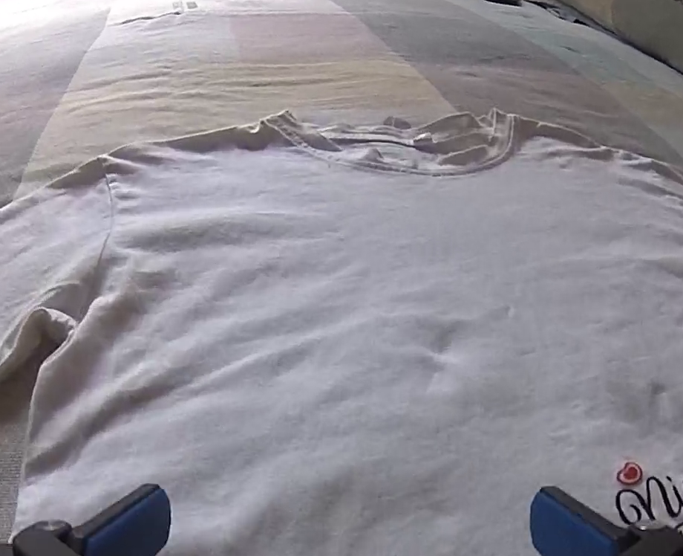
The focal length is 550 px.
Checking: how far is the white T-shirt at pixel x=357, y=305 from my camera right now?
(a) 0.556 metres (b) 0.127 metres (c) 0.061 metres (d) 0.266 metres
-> d
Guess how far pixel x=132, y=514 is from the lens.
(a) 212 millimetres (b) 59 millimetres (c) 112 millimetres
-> c
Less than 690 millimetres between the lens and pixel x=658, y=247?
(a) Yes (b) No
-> a
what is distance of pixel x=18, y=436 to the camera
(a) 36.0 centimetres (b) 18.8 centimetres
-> b
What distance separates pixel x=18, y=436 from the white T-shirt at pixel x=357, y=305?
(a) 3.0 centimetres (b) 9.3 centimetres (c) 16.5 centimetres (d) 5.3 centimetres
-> c
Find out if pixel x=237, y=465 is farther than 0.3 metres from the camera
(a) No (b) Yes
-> a
